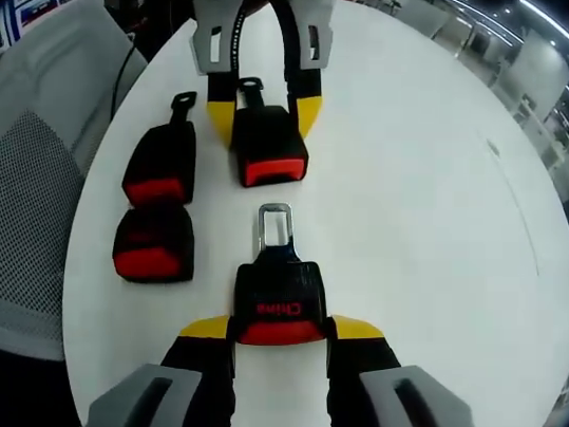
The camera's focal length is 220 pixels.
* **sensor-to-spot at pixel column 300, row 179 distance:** 175 mm
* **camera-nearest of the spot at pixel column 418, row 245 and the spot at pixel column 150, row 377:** The spot at pixel column 150, row 377
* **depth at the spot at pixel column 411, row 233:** 178 mm
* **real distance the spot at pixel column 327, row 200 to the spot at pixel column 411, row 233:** 84 mm
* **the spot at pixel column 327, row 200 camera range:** 181 mm
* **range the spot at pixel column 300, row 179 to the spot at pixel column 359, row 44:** 404 mm
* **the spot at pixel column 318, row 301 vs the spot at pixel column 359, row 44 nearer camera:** The spot at pixel column 318, row 301
